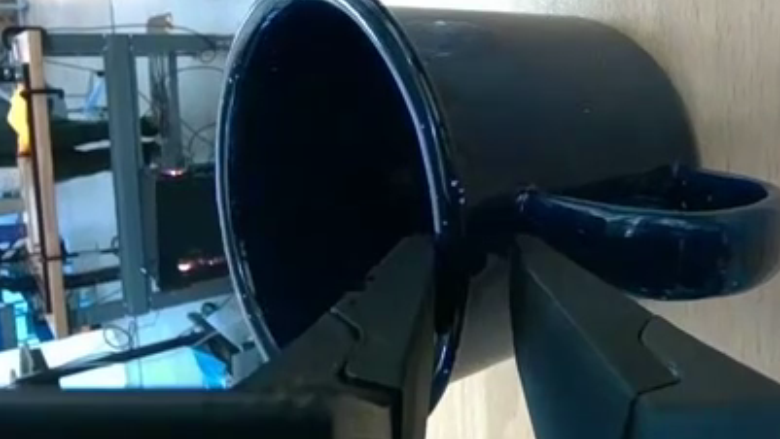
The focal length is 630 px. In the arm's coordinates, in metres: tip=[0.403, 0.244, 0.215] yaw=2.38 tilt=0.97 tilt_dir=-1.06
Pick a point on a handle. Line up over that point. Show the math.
Handle: at (677, 230)
Spot straight below the gripper: (482, 266)
Gap right in the image ≈ 0.025 m
Gap up in the image ≈ 0.009 m
Image right, in the arm's axes = (cos(yaw), sin(yaw)) = (cos(2.38), sin(2.38)) = (-0.724, 0.690)
Image up, in the arm's axes = (-sin(yaw), cos(yaw)) = (-0.690, -0.724)
Move = gap right × image right + gap up × image up = 0.025 × (-0.724, 0.690) + 0.009 × (-0.690, -0.724) = (-0.024, 0.011) m
New position = tip + move = (0.403, 0.244) + (-0.024, 0.011) = (0.379, 0.255) m
Distance to move = √((-0.024)² + 0.011²) = 0.026 m
Already lined up (within 0.02 m)? 0.026 ≥ 0.02, so no
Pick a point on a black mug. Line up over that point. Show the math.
Black mug: at (456, 125)
Spot straight below the gripper: (482, 266)
Gap right in the image ≈ -0.007 m
Gap up in the image ≈ 0.025 m
Image right, in the arm's axes = (cos(yaw), sin(yaw)) = (cos(2.38), sin(2.38)) = (-0.724, 0.690)
Image up, in the arm's axes = (-sin(yaw), cos(yaw)) = (-0.690, -0.724)
Move = gap right × image right + gap up × image up = -0.007 × (-0.724, 0.690) + 0.025 × (-0.690, -0.724) = (-0.012, -0.023) m
New position = tip + move = (0.403, 0.244) + (-0.012, -0.023) = (0.391, 0.221) m
Distance to move = √((-0.012)² + (-0.023)²) = 0.026 m
Already lined up (within 0.02 m)? 0.026 ≥ 0.02, so no
